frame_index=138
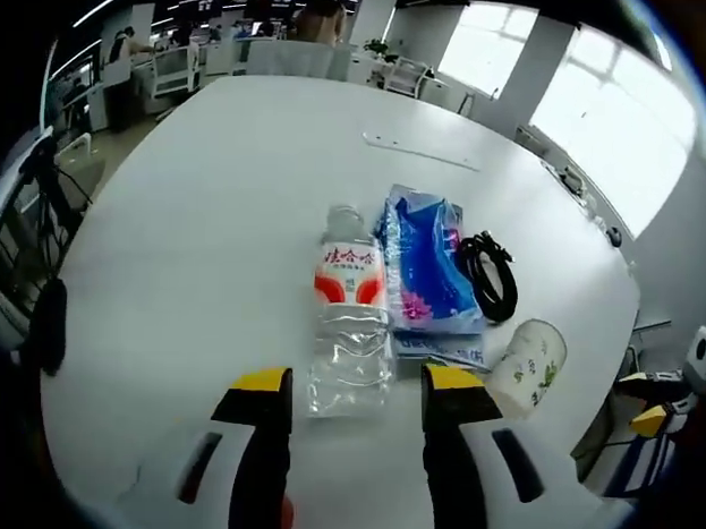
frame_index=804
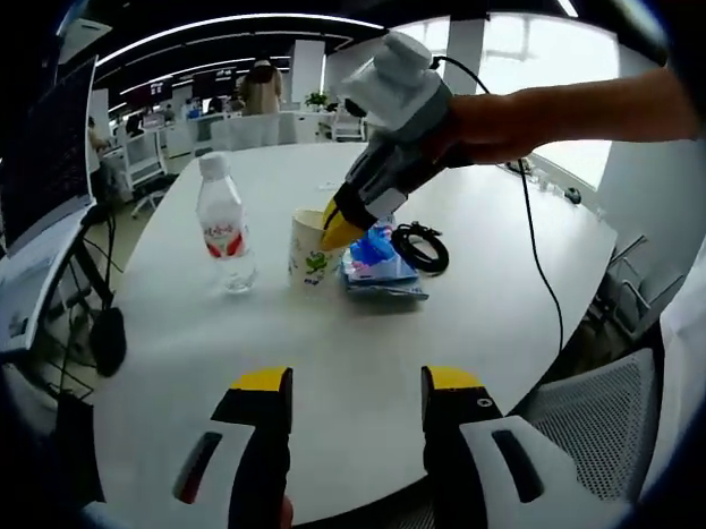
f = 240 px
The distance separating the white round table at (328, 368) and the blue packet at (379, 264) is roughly 14 centimetres.
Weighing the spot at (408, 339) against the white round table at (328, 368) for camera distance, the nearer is the white round table at (328, 368).
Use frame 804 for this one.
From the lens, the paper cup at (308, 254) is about 24 centimetres away.
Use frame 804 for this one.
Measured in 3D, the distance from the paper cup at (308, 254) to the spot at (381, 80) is 17 centimetres.
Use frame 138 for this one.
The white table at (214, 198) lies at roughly 23 centimetres from the camera.
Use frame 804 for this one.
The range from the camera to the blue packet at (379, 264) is 29 centimetres.
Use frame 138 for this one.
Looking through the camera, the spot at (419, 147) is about 44 centimetres away.
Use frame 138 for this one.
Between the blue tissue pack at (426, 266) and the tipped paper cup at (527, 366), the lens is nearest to the tipped paper cup.
